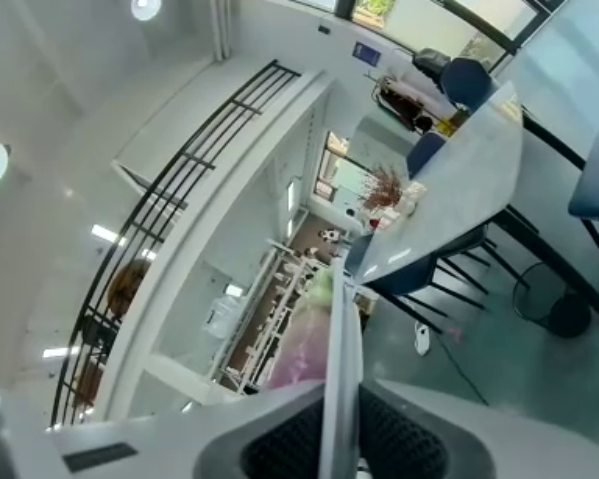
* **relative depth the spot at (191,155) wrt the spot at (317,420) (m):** 2.92
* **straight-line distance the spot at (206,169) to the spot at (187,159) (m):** 0.30
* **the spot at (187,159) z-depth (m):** 3.00
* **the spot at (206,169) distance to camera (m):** 3.00
